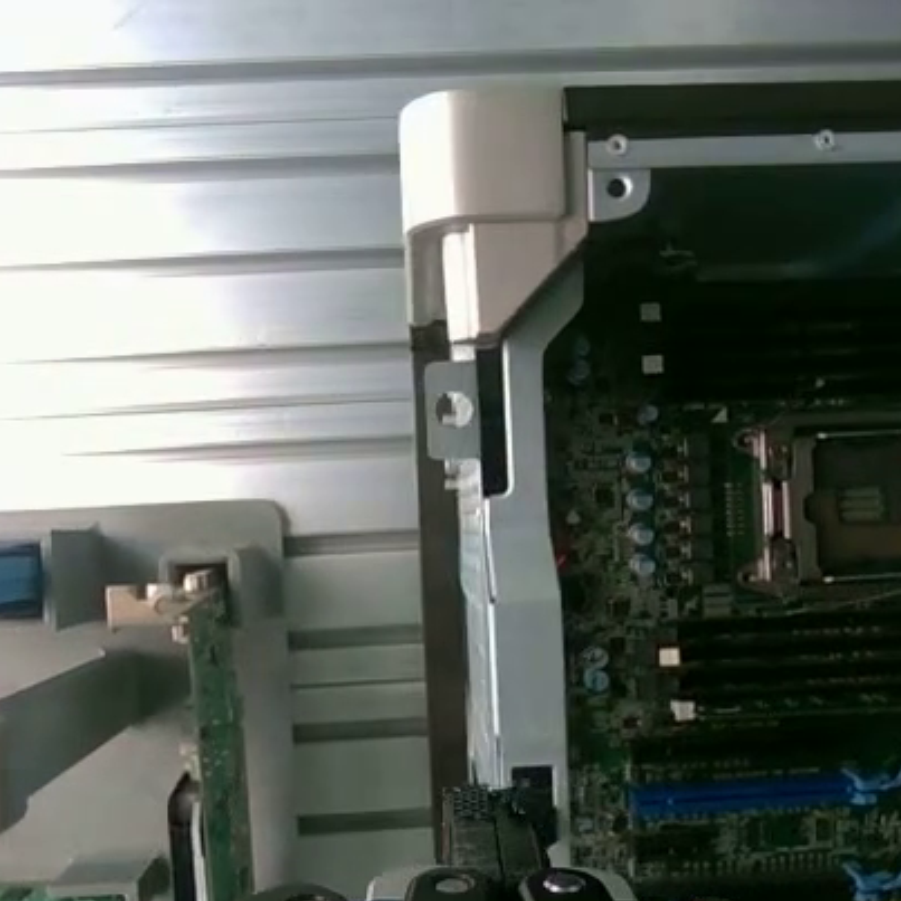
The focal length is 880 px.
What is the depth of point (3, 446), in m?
0.368
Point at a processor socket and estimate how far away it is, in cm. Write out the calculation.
Pixel: (859, 490)
Endpoints: (852, 411), (861, 583)
Span in pixels = √((861 − 852)² + (583 − 411)²) = 172 px
True span ≈ 7.0 cm
Depth = focal length × true span ÷ span in pixels = 880 × 7.0 ÷ 172 = 35.8 cm
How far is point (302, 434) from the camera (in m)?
0.372
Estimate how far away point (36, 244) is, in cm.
36.6
